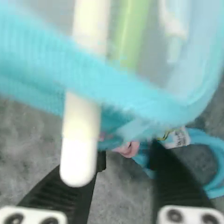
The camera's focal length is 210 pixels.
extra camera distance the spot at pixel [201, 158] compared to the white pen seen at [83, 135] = 7.5 centimetres
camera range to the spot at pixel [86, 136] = 7.1 centimetres
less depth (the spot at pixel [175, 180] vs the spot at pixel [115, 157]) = the spot at pixel [175, 180]
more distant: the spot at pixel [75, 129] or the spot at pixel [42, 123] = the spot at pixel [42, 123]
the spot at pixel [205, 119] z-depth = 14.1 centimetres
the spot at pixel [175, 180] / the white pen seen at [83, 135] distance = 5.1 centimetres
